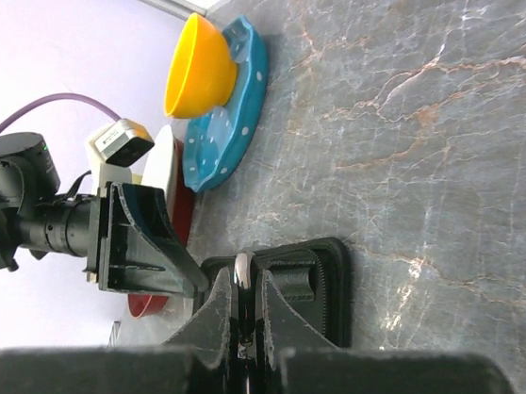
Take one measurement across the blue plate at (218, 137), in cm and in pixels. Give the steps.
Actual size ≈ 16.9 cm
Edge pixels: (197, 191), (256, 32)
Apparent size = √((256 − 197)² + (191 − 32)²) = 170 px
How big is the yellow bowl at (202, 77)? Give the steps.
Actual size ≈ 9.4 cm
Edge pixels: (193, 117), (213, 25)
Apparent size = √((213 − 193)² + (117 − 25)²) = 94 px
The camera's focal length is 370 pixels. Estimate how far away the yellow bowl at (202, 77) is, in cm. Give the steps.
Depth = focal length × actual size / apparent size = 370 × 9.4 / 94 = 37.0 cm
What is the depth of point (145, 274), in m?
0.341
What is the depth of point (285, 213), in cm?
28.1
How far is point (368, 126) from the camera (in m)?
0.216
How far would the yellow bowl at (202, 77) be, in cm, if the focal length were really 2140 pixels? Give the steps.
Depth = focal length × actual size / apparent size = 2140 × 9.4 / 94 = 214.0 cm
